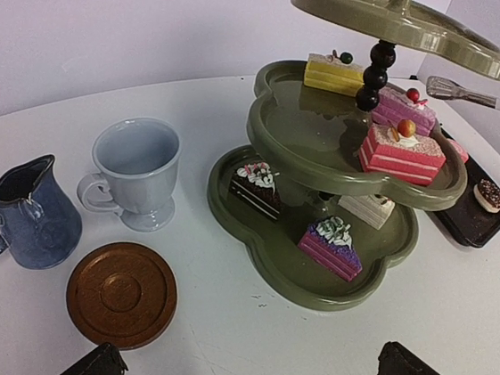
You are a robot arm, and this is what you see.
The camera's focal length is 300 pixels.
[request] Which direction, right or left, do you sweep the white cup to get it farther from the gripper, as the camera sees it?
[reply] left
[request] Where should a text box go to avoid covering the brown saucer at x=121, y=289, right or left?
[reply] right
